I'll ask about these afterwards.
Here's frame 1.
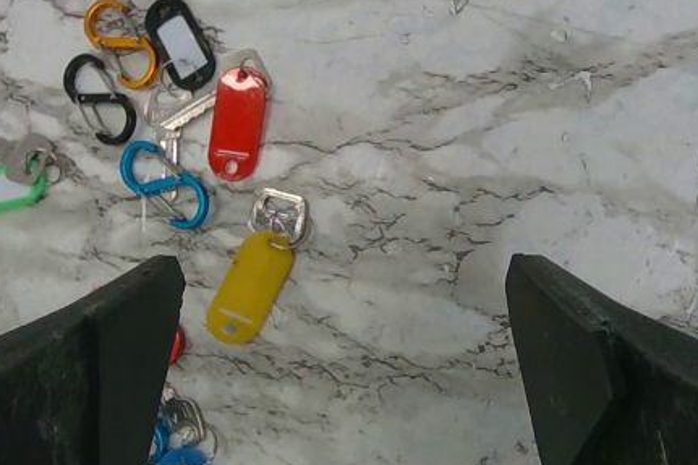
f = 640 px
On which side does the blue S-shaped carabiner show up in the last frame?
left
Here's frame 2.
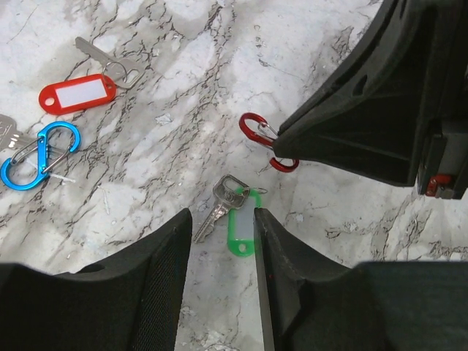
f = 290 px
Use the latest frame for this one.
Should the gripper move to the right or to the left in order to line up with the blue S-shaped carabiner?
left
